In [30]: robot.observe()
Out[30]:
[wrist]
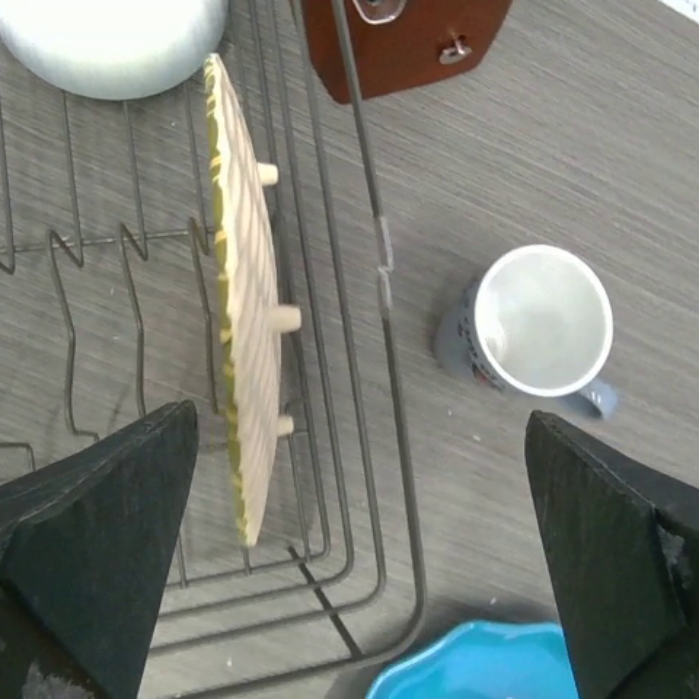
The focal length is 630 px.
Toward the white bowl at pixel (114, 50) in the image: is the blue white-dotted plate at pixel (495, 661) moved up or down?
Up.
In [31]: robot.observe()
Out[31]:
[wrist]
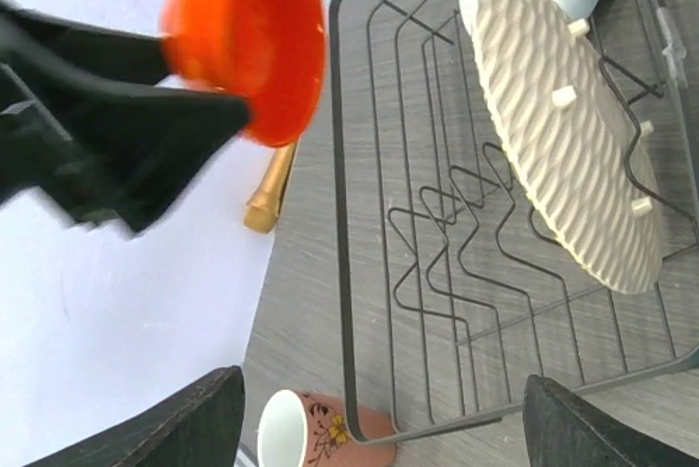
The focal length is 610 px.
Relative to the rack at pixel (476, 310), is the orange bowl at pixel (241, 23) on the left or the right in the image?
Left.
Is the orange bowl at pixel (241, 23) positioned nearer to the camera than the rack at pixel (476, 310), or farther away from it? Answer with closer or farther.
Closer.
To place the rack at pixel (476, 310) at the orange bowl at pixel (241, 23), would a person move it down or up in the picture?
Up.
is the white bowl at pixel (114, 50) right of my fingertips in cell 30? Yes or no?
No.
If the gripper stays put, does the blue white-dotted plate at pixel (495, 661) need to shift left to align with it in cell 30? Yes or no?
Yes.
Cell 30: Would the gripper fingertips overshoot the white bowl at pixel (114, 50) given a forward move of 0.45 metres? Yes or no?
Yes.
